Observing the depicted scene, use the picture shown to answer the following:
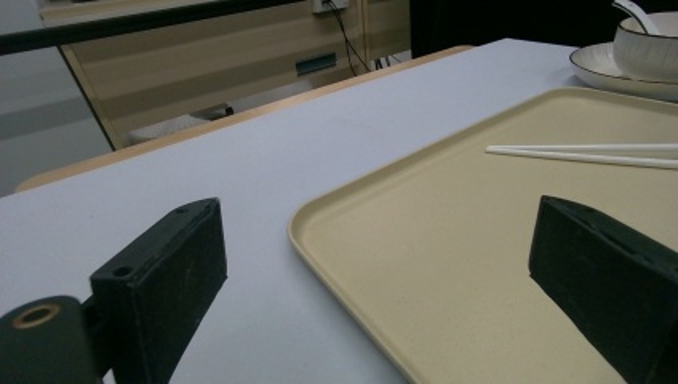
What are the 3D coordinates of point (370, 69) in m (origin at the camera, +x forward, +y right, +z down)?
(1.692, 0.150, -0.598)

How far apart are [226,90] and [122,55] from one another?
1.196ft

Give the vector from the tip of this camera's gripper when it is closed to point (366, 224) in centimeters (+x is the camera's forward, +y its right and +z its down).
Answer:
(13.8, 1.0, 1.6)

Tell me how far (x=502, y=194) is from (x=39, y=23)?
1306 mm

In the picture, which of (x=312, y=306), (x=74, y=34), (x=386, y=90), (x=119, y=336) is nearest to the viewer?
(x=119, y=336)

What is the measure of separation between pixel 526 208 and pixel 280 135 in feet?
0.868

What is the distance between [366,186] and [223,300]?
0.138 m

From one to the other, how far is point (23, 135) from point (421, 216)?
132.0 cm

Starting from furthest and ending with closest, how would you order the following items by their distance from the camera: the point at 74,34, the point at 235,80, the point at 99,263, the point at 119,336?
1. the point at 235,80
2. the point at 74,34
3. the point at 99,263
4. the point at 119,336

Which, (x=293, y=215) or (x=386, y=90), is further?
(x=386, y=90)

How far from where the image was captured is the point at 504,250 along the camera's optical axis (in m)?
0.217

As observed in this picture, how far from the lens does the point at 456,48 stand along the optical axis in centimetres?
71.0

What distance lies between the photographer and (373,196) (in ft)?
0.914

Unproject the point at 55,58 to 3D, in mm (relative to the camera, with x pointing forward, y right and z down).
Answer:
(1031, -851, -401)

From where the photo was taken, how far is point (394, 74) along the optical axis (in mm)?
542

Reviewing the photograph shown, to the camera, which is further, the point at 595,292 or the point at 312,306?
the point at 312,306

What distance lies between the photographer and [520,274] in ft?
0.658

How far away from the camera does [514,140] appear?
1.082 ft

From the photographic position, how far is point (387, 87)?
49.8 centimetres

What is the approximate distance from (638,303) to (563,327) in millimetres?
128

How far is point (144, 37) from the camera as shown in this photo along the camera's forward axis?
115.8 cm

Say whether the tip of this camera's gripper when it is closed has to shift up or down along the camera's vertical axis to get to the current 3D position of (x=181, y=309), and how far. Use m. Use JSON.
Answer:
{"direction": "down", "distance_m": 0.017}

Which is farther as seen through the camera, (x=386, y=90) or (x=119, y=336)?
(x=386, y=90)

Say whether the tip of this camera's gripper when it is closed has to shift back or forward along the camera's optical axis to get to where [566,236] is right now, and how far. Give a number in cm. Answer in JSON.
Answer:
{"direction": "back", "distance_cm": 3.0}

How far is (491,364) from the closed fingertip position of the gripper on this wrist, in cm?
10.5

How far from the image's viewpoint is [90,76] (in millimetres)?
1125

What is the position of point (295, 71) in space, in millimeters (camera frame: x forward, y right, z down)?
(1507, -192, -526)
